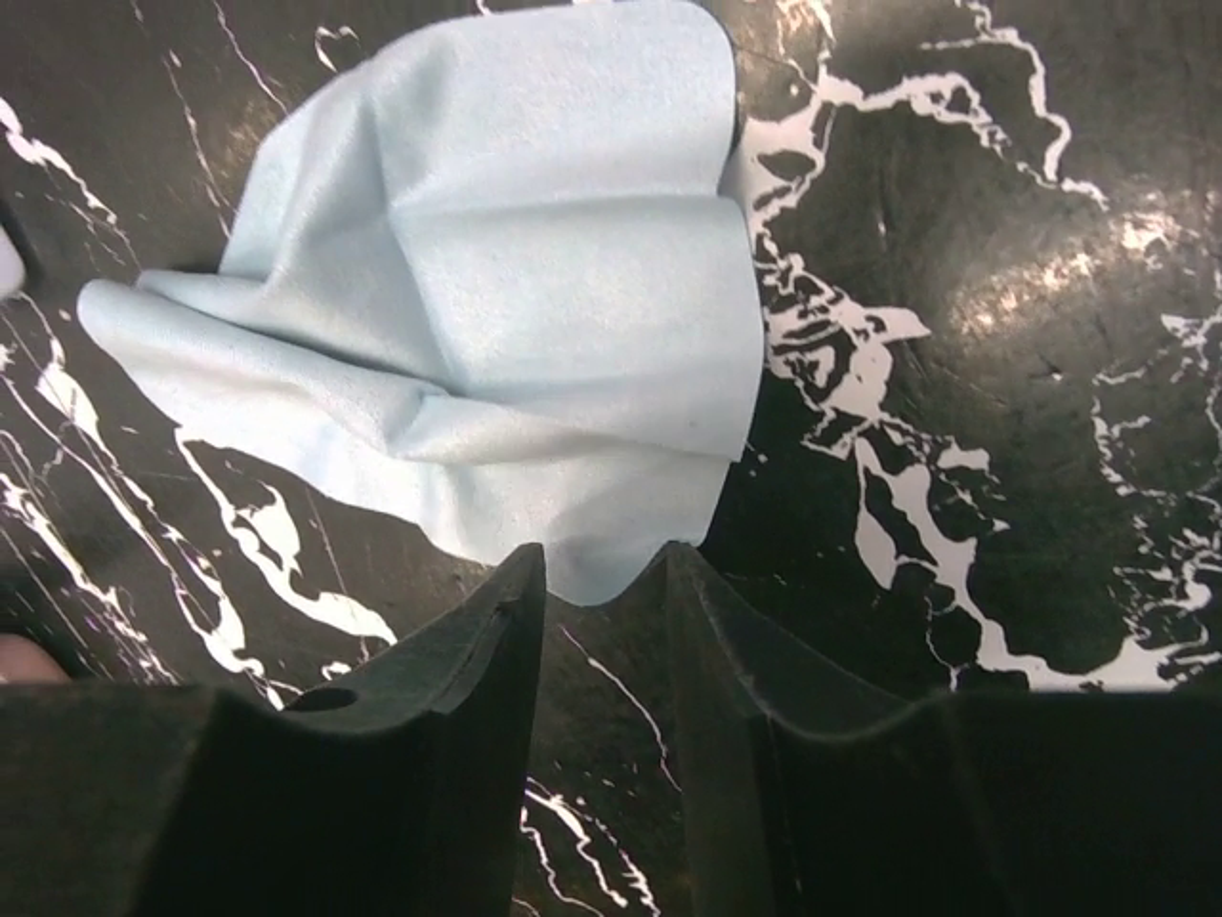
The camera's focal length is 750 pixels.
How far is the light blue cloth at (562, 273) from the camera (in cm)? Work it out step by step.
Real size ≈ 10.0 cm
Opposite edges: (268, 139), (761, 365)
Size in the image = √((761 - 268)² + (365 - 139)²) = 542 px
Distance from the camera = focal length × real size / size in the image = 750 × 10.0 / 542 = 13.8 cm
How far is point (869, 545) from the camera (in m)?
0.138
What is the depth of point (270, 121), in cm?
13.7
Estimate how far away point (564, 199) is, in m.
0.123
